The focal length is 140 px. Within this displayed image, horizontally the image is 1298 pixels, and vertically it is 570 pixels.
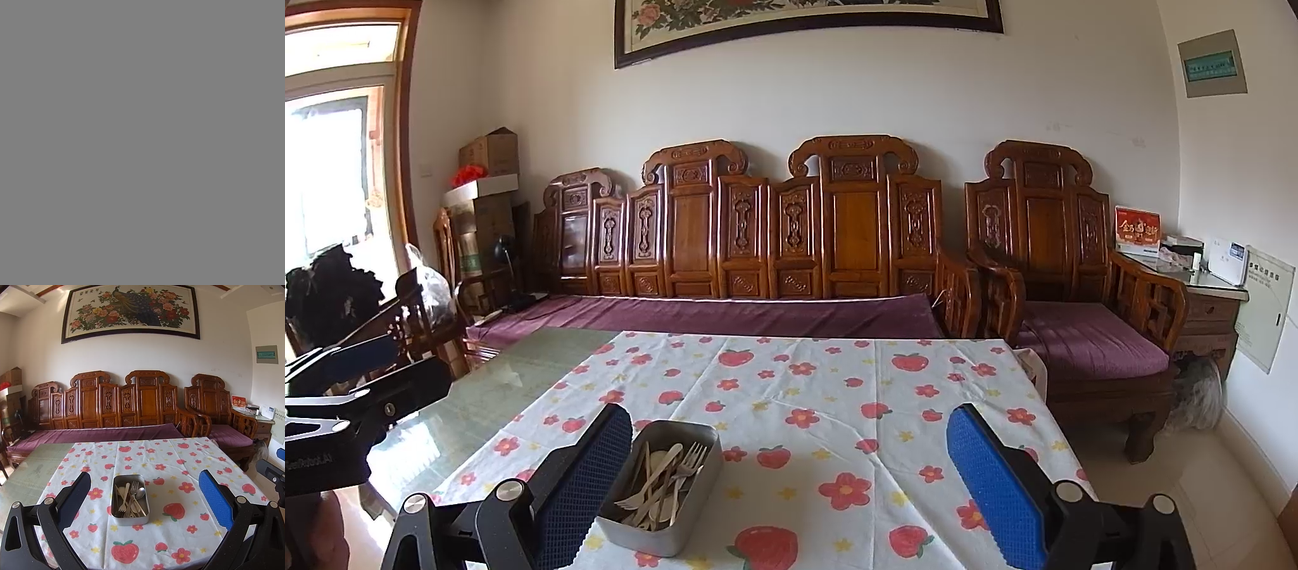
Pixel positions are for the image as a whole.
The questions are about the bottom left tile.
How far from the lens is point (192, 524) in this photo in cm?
34.3

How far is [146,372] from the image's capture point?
1505 mm

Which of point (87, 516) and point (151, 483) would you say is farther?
point (151, 483)

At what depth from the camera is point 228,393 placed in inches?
62.52

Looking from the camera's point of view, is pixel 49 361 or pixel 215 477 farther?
pixel 49 361

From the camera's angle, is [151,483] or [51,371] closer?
[151,483]

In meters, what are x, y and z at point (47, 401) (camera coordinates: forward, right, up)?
(1.492, -1.302, 0.375)

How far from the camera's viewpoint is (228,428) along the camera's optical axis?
4.654 ft

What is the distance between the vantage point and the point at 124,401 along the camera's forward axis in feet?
5.105

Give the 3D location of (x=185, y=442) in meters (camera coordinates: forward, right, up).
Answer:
(0.933, 0.307, -0.102)

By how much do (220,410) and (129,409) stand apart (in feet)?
3.961

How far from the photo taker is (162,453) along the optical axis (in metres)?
0.795

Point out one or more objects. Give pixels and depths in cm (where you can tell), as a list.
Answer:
- strawberry-print tablecloth (167, 460): 71.8 cm
- armchair (224, 421): 161.5 cm
- glass-topped table (27, 476)
- rectangular metal tin (130, 516)

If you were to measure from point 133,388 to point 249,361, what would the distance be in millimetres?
1954

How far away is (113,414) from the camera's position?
1558mm

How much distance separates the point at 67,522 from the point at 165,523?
41.4 cm

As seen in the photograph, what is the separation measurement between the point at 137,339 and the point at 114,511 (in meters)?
1.695

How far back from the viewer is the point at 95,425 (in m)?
1.563
